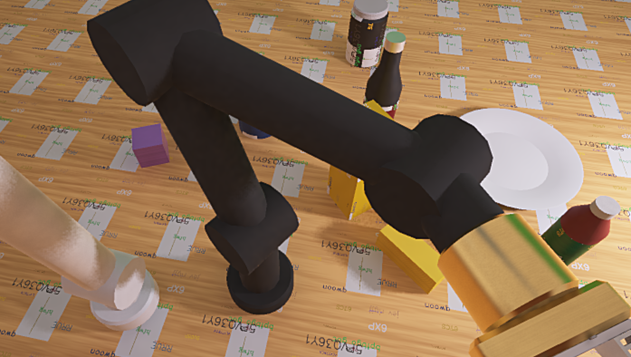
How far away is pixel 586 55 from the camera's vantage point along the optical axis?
995mm

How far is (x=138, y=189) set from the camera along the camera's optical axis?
71.4cm

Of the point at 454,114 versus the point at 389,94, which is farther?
the point at 454,114

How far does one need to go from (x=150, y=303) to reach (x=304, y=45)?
68.4cm

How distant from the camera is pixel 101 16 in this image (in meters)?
0.30

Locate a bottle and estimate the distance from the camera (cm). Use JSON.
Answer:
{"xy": [581, 228], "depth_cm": 58.0}

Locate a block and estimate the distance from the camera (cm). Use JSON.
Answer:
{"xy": [411, 257], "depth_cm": 61.1}

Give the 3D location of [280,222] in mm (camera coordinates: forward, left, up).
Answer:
(460, 41, -50)

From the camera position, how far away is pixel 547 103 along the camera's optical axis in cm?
89.2

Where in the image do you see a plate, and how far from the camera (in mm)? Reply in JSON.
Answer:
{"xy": [527, 160], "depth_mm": 790}

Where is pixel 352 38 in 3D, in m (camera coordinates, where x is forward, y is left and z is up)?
(0.889, -0.079, 0.304)

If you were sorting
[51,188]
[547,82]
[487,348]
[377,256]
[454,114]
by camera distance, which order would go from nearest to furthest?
[487,348] < [377,256] < [51,188] < [454,114] < [547,82]

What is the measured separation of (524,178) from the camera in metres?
0.77

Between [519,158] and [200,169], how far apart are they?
64.0 cm

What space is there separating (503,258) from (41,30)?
116.0 centimetres

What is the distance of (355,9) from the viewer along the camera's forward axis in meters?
0.84

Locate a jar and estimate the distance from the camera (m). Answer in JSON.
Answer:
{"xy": [367, 30], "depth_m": 0.856}

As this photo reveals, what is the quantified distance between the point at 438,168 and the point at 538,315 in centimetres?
12.1

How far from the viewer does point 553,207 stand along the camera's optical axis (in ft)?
2.41

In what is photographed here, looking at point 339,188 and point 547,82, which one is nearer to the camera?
point 339,188

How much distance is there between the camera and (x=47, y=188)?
27.82 inches
